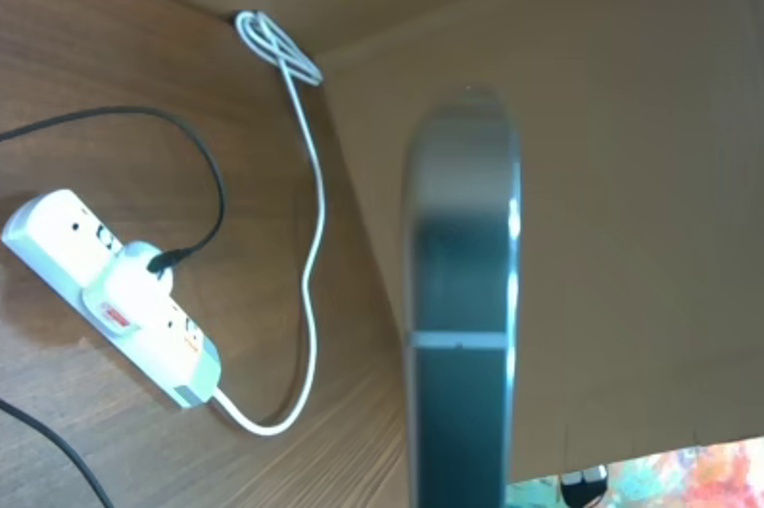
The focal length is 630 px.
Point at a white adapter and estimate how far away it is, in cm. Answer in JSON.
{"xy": [93, 267], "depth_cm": 45.2}
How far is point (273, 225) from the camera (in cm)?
76.5
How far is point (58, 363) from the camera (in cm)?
44.2
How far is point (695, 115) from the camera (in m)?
0.897
